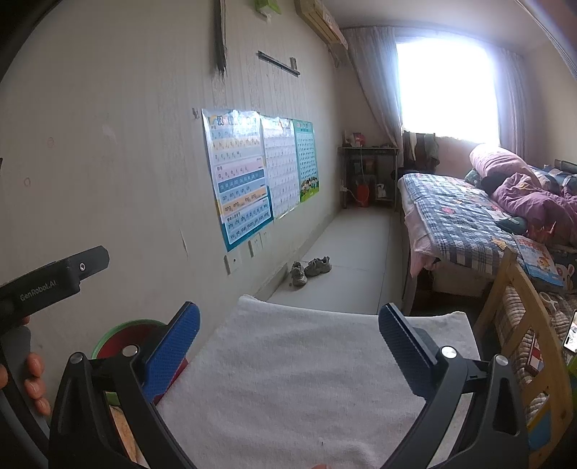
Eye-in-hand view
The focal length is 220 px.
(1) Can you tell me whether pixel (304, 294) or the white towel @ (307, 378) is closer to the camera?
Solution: The white towel @ (307, 378).
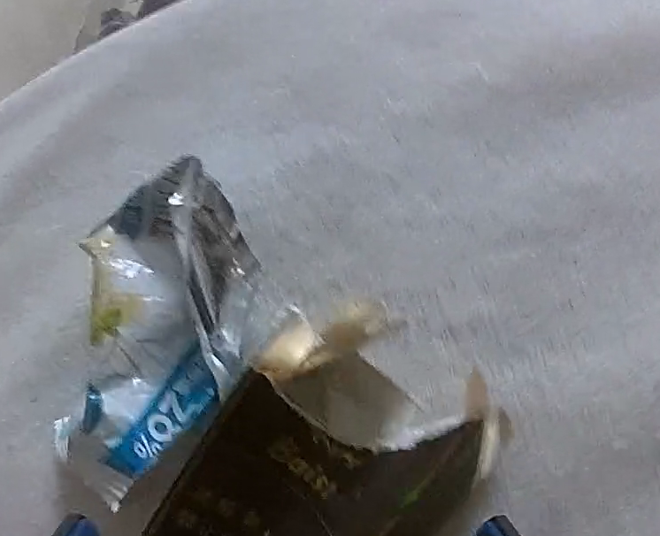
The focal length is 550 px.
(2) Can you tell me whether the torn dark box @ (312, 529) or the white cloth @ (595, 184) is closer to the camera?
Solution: The torn dark box.
